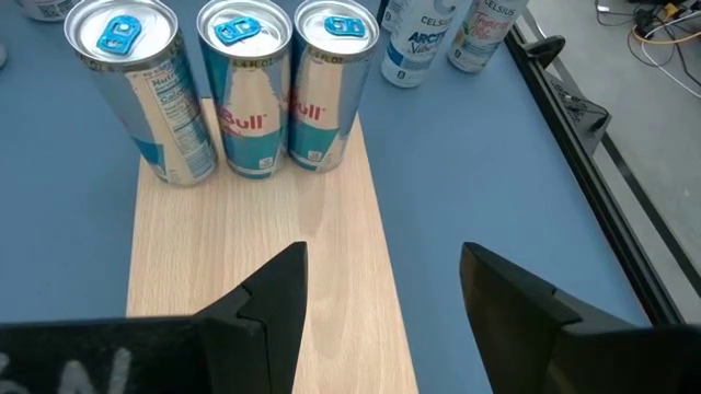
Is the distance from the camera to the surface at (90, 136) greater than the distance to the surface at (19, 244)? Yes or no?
Yes.

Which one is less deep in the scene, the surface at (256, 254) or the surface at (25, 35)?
Should be the surface at (256, 254).

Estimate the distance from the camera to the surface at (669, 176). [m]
Close to 1.688 m.

